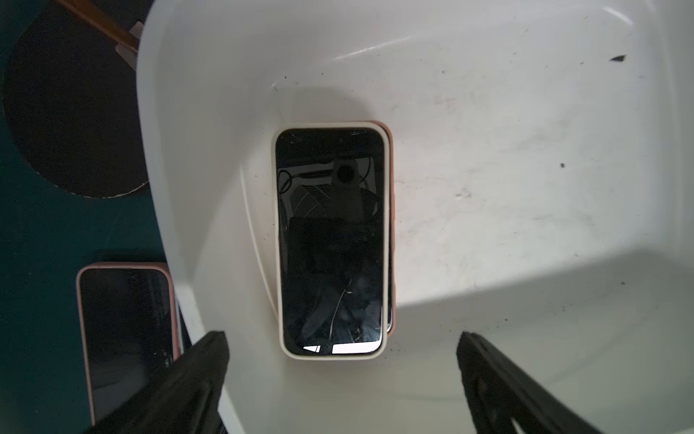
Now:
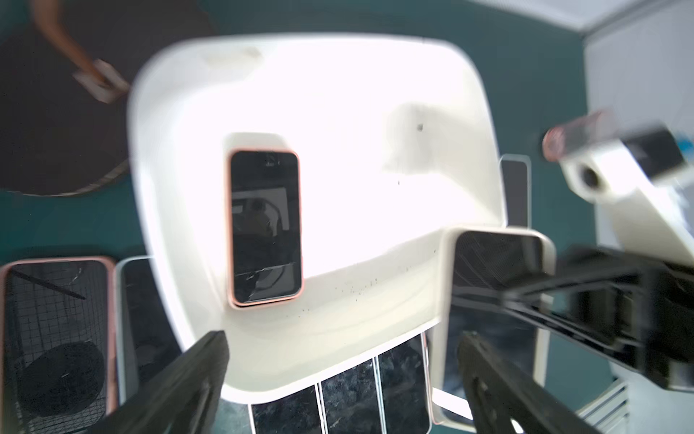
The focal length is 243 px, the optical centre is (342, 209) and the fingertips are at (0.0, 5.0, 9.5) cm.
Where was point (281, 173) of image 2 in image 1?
[372, 144]
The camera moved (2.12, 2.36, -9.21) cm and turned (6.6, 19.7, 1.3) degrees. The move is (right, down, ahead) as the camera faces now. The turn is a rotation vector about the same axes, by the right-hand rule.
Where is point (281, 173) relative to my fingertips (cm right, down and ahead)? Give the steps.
Match in image 1: (372, 144)
Lens distortion: small
With the camera's turn undone = (372, 144) rotated by (-6.6, -19.7, -1.3) degrees = (286, 173)
Disparity in x = 286 - 281 = 5 px, too small to triangulate
Depth: about 25.3 cm
Right of the camera: about -6.4 cm
Down from the camera: about -3.6 cm
From the fingertips = (right, down, depth) - fingertips = (-6.4, -3.6, 25.3) - (0.0, 5.0, 9.5) = (-6.4, -8.6, 15.8) cm
If I closed now, would that point be between the fingertips? no
